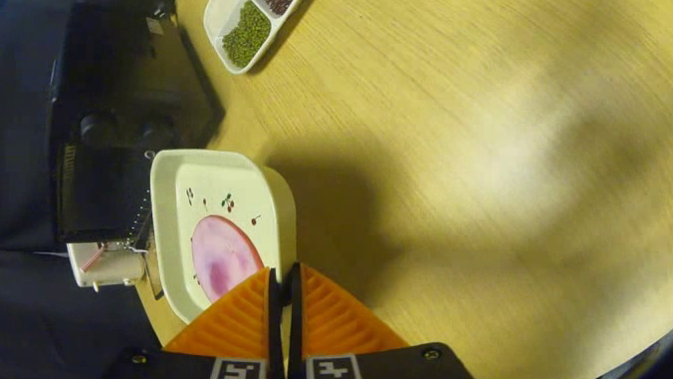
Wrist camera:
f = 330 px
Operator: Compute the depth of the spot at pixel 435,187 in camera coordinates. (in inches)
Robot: 7.7 in.
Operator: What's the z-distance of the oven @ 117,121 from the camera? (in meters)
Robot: 0.249 m.
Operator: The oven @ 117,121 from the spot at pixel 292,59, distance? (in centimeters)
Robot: 18.3 cm.
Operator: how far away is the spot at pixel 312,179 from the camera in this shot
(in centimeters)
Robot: 26.0 cm.
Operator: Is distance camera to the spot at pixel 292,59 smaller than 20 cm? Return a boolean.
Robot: False
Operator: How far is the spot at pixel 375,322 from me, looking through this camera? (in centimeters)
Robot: 10.4 cm.
